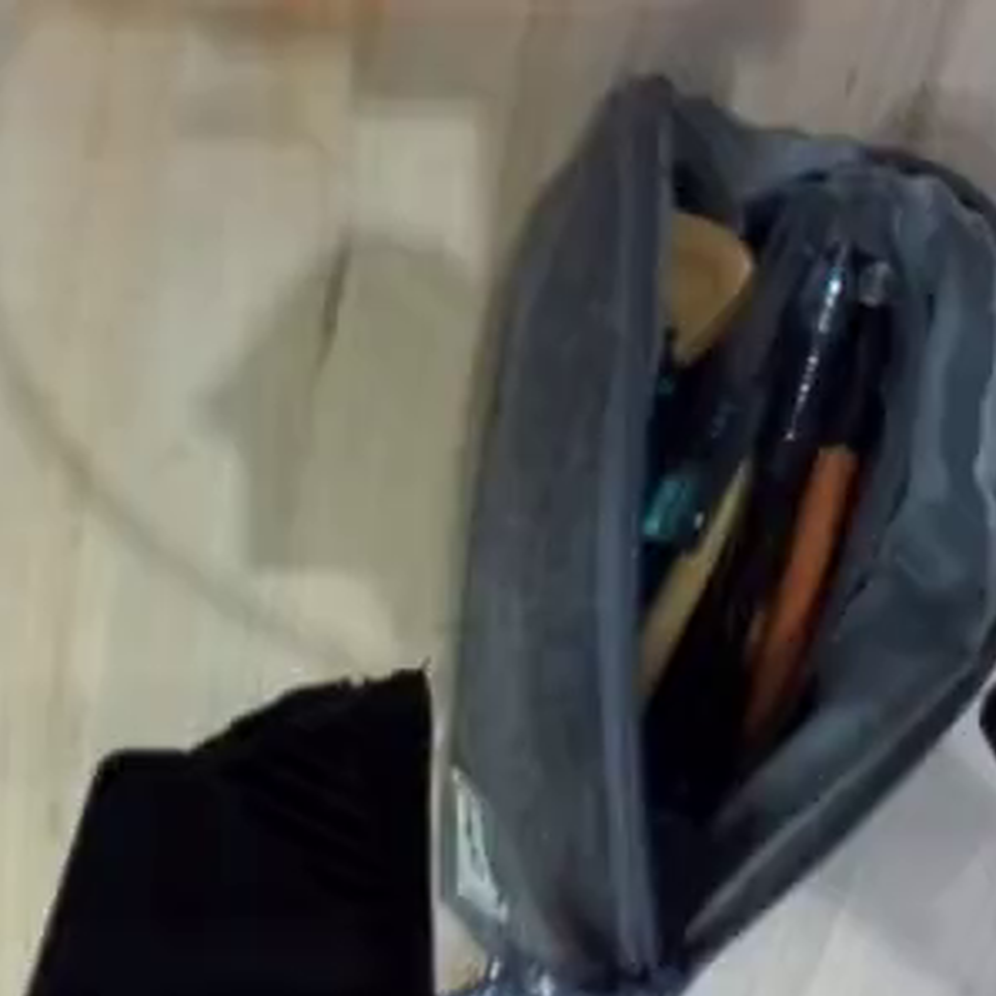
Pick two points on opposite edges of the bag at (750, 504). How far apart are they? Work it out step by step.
Actual size ≈ 18.4 cm
Edges: (711, 960), (782, 131)
Size in pixels = sqrt((782 - 711)^2 + (960 - 131)^2) = 832 px
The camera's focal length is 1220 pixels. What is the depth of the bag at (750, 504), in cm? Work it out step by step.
Distance = focal length * actual size / size in pixels = 1220 * 18.4 / 832 = 27.0 cm
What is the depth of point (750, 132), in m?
0.28
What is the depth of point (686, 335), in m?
0.29
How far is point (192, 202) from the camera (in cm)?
30.8
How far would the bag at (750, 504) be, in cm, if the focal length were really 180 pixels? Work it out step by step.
Distance = focal length * actual size / size in pixels = 180 * 18.4 / 832 = 4.0 cm
